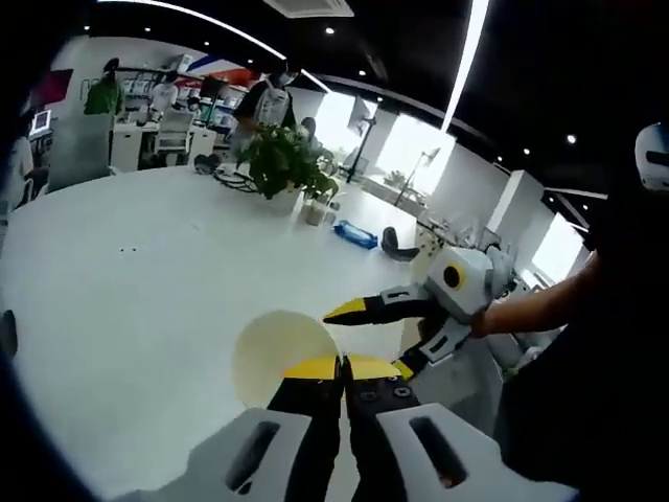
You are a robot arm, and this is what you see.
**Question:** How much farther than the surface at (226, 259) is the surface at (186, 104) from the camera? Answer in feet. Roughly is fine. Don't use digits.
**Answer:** Eight feet

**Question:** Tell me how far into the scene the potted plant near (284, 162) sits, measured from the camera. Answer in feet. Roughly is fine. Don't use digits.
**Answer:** Two feet

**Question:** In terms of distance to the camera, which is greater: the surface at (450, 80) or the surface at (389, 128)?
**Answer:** The surface at (389, 128)

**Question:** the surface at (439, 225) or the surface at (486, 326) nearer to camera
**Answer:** The surface at (486, 326)

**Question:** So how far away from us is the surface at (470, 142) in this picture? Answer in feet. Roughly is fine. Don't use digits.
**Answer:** Fourteen feet

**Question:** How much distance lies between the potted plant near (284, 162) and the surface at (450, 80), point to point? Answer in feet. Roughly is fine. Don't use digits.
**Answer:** Thirteen feet

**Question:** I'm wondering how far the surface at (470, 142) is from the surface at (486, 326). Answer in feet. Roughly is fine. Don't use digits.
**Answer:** Nineteen feet

